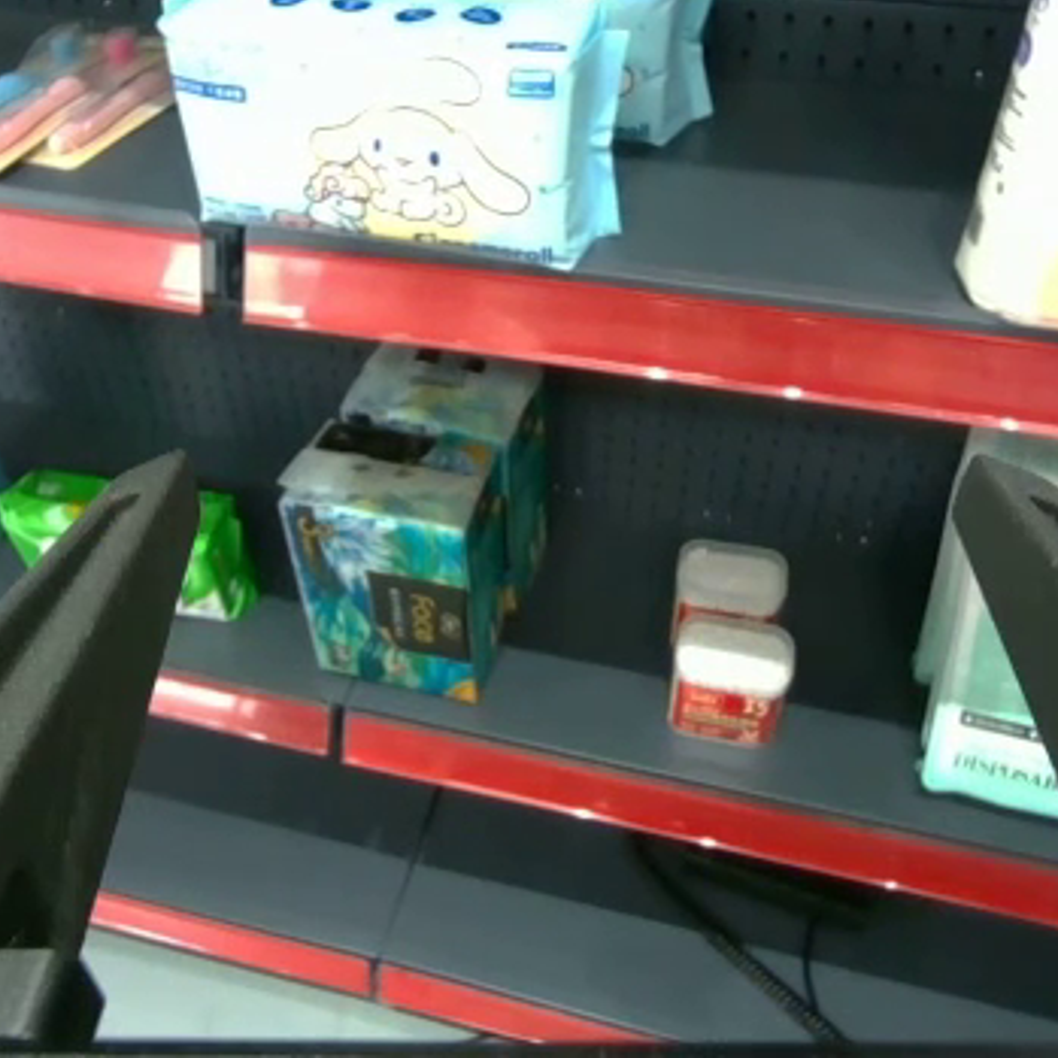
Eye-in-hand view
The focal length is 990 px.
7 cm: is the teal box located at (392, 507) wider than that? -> yes
